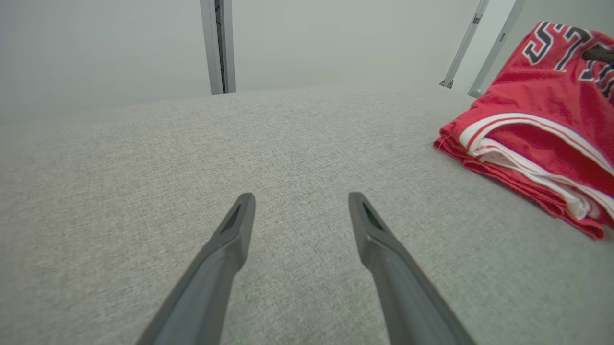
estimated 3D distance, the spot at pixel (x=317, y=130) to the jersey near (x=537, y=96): 220 mm
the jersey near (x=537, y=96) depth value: 221 mm
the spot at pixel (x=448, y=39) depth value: 888 mm
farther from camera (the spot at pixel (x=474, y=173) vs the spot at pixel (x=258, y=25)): the spot at pixel (x=258, y=25)
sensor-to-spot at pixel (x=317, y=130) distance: 244 mm
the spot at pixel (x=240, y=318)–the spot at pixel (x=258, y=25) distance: 632 mm
